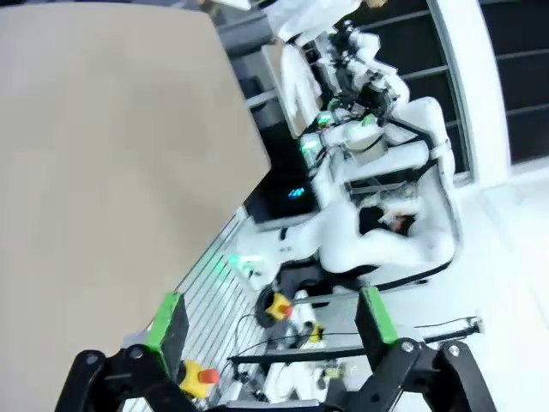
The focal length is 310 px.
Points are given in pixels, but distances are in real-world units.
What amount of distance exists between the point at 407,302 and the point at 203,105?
8.840ft

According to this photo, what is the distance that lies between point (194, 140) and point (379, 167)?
9.169 ft

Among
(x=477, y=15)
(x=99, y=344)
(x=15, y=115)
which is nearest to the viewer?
(x=15, y=115)

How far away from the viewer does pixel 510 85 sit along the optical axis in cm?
280.5

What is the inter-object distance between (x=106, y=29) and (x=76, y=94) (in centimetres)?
18.4

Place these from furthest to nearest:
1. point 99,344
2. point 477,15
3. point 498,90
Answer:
point 498,90 > point 477,15 > point 99,344

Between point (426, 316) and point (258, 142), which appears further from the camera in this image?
point (426, 316)

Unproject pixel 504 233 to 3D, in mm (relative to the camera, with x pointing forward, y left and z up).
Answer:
(2689, -2475, -245)

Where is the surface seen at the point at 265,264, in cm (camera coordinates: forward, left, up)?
(101.1, 2.7, -17.6)

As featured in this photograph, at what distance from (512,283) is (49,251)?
306.5 centimetres

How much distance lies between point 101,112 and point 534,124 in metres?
4.55

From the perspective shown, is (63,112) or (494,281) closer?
(63,112)

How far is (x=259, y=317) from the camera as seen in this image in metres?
1.07

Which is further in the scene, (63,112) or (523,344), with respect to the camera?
(523,344)

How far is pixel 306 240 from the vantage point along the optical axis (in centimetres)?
96.1

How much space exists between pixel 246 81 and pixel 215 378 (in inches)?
92.08

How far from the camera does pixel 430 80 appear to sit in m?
3.39

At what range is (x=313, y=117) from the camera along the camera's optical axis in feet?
7.48

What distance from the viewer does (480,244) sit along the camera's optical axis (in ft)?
9.23

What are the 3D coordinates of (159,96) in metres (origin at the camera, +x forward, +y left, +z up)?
(0.614, 0.249, 0.248)

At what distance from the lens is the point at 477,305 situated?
7.201 feet

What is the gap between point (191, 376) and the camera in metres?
0.64

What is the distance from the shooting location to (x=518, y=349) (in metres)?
1.60
